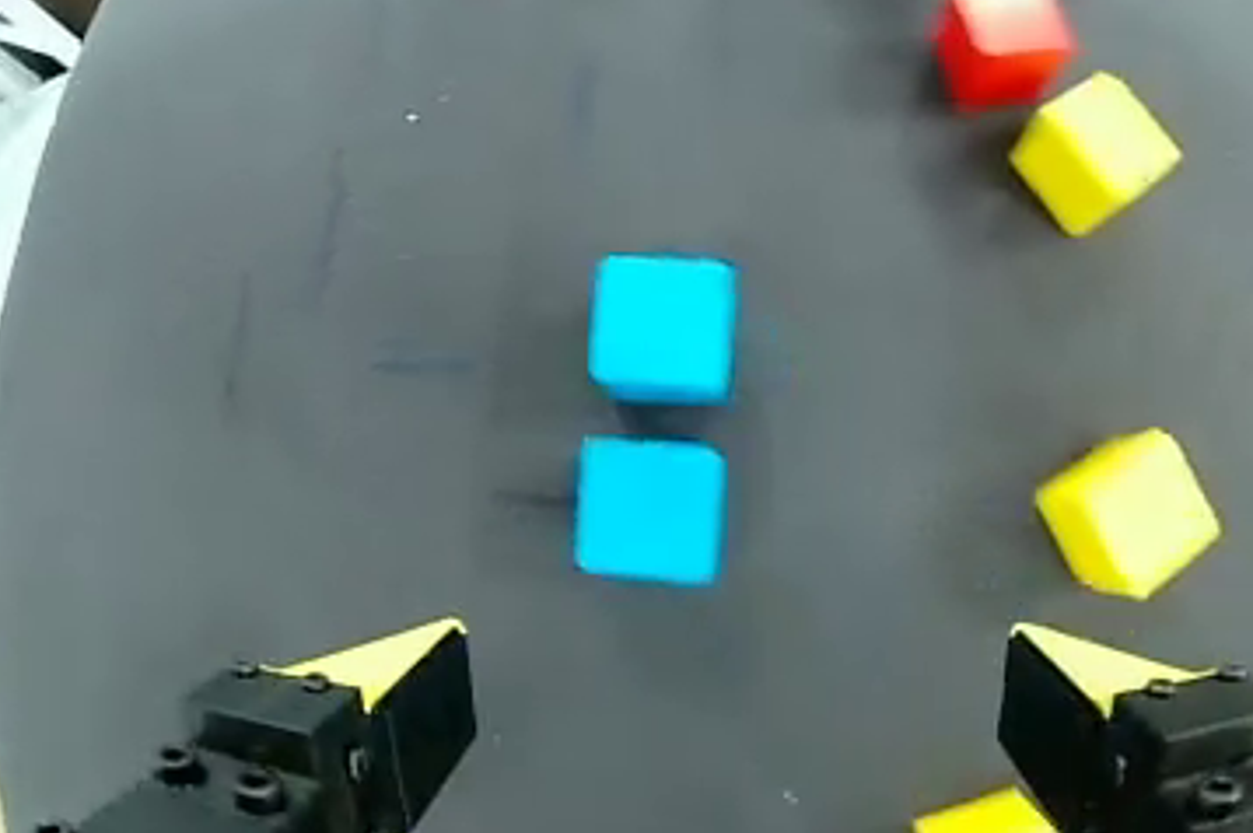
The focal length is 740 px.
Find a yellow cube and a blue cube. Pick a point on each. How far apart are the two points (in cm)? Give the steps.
Yellow cube: at (1093, 148), depth ≈ 17.7 cm
Blue cube: at (649, 498), depth ≈ 16.8 cm
Offset in the image plane ≈ 14.7 cm
Depth offset = 17.7 - 16.8 = 0.9 cm
Total distance = √(offset in the image plane² + depth offset²) = √(14.7² + 0.9²) = 14.7 cm
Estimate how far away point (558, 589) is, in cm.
19.1
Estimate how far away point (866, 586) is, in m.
0.19
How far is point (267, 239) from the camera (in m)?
0.22
